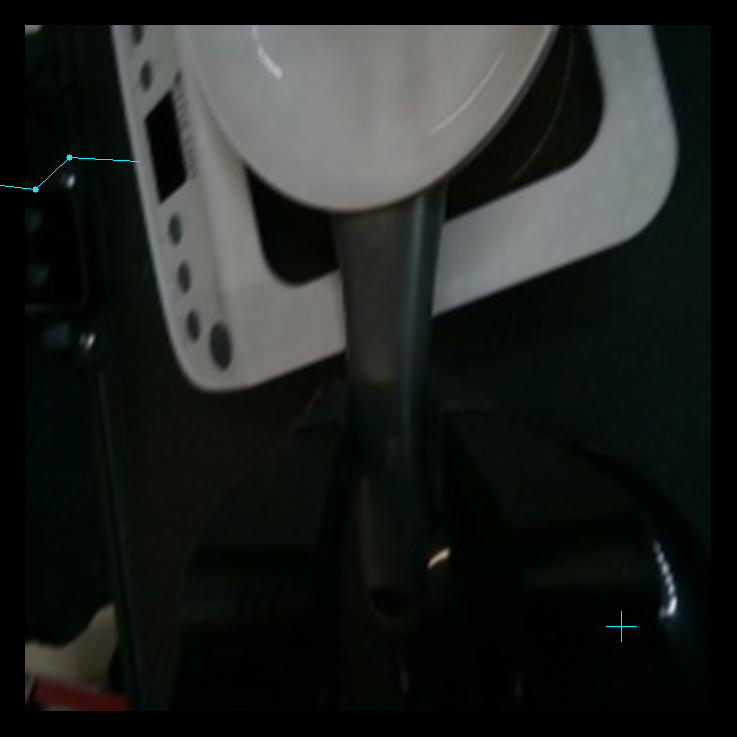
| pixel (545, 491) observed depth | 8.5 cm |
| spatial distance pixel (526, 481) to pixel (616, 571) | 1.9 cm |
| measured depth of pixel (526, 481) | 8.8 cm |
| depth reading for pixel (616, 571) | 7.3 cm |
